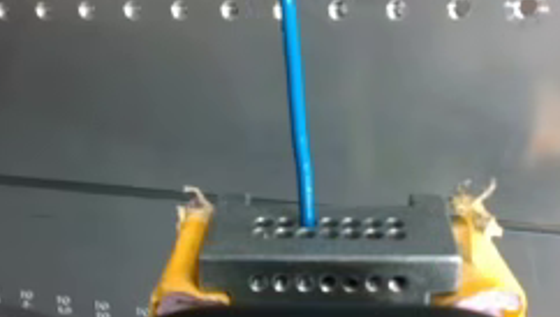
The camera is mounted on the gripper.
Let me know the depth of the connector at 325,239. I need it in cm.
11.3 cm
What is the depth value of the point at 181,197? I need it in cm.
27.7 cm
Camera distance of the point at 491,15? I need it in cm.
21.6 cm
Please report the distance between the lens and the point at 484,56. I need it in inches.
8.6 in
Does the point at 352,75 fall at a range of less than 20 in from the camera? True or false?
True
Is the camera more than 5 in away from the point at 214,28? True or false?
True
